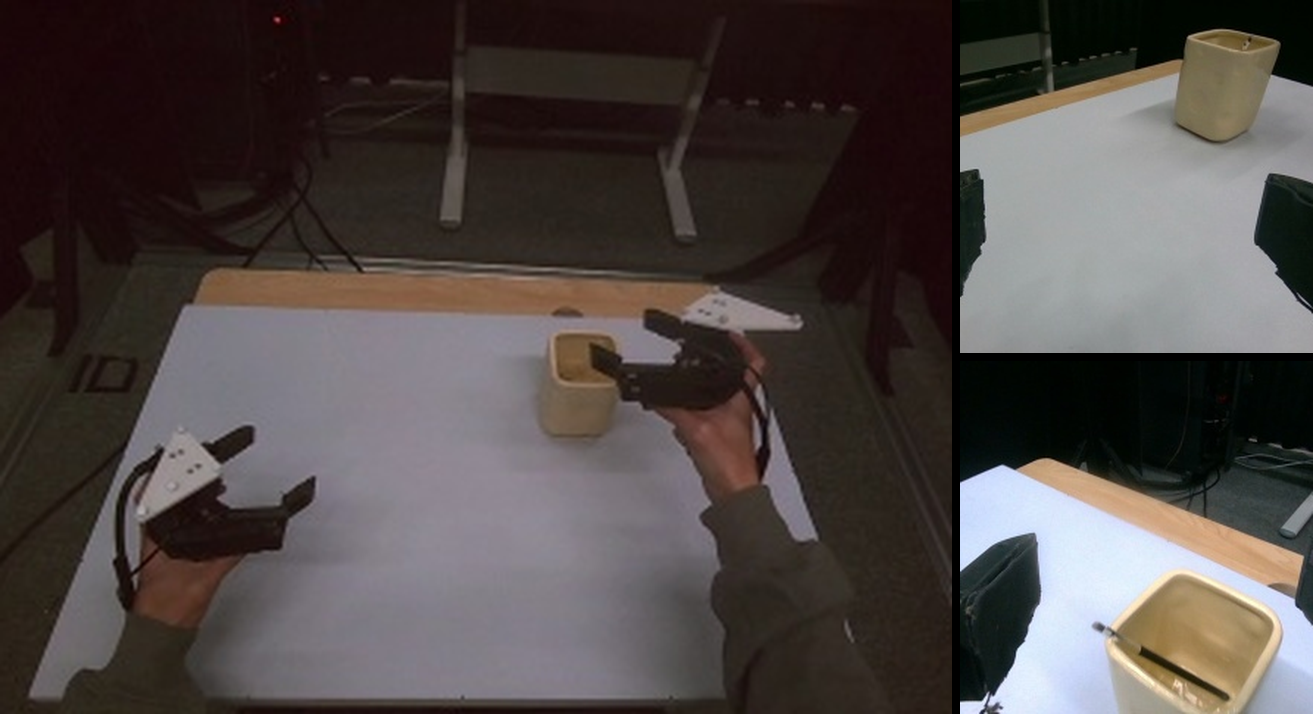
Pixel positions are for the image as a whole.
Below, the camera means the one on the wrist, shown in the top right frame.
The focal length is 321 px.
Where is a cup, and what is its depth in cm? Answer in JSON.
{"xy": [1225, 84], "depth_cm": 34.4}
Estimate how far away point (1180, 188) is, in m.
0.32
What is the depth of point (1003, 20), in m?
1.98
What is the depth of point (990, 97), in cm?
199.3
